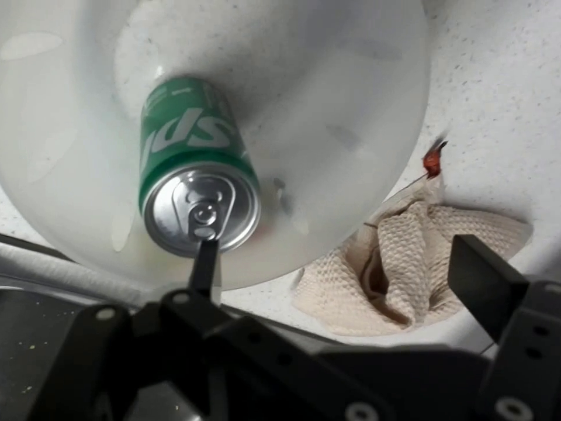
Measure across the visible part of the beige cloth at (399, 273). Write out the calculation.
Physical span ≈ 15.7 cm
Opposite edges: (330, 330), (477, 211)
Apparent span = √((477 - 330)² + (330 - 211)²) = 189 px
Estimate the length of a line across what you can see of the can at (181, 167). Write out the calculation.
Physical span ≈ 4.9 cm
Opposite edges: (140, 174), (248, 157)
Apparent span = √((248 - 140)² + (174 - 157)²) = 109 px
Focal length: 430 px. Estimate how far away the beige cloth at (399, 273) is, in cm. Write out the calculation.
Distance from the camera = focal length × physical span / apparent span = 430 × 15.7 / 189 = 35.7 cm
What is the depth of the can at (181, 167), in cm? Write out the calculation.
Distance from the camera = focal length × physical span / apparent span = 430 × 4.9 / 109 = 19.3 cm
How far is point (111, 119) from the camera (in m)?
0.26
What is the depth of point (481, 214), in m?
0.35
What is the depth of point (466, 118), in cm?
32.5
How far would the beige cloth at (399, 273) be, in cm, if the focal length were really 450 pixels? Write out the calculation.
Distance from the camera = focal length × physical span / apparent span = 450 × 15.7 / 189 = 37.4 cm
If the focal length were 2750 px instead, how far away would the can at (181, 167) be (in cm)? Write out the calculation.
Distance from the camera = focal length × physical span / apparent span = 2750 × 4.9 / 109 = 123.6 cm
